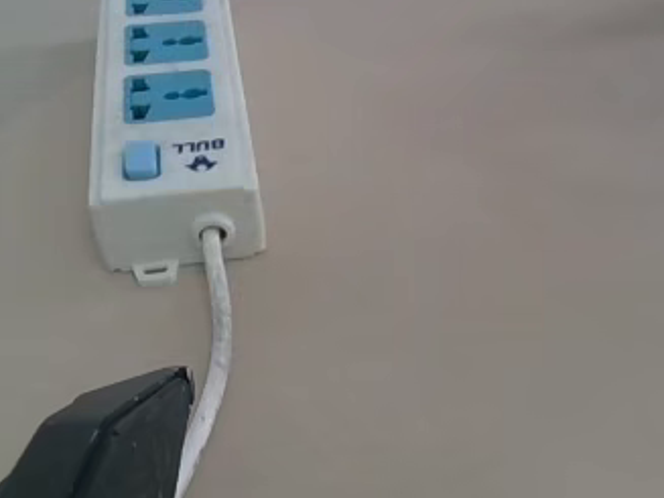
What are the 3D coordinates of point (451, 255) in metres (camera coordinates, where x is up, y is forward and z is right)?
(-0.003, 0.296, 0.044)

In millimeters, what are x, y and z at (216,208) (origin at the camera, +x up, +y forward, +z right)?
(13, 276, -39)

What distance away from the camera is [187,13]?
1.152 feet

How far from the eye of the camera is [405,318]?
274 mm

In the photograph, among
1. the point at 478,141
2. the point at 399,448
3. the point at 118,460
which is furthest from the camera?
the point at 478,141

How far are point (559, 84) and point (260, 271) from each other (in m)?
0.181

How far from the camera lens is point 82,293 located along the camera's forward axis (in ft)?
0.940

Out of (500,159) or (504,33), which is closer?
(500,159)

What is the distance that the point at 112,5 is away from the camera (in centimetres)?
35.6

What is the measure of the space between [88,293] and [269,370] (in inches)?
2.95

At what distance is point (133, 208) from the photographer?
10.63 inches

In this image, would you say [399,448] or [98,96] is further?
[98,96]

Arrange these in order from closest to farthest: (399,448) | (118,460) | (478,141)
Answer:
(118,460) < (399,448) < (478,141)

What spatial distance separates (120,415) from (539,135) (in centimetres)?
30.1

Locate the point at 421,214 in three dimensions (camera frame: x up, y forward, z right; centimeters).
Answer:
(1.3, 31.4, 3.5)

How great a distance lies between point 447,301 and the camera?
0.917 ft

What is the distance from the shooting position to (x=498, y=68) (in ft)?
1.280

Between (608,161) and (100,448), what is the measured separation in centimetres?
30.4

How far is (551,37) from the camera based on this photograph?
41.3 centimetres

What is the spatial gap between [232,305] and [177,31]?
4.93 inches

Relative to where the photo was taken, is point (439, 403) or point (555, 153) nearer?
point (439, 403)

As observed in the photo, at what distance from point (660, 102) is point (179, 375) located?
331 millimetres

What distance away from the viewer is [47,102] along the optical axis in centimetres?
37.3
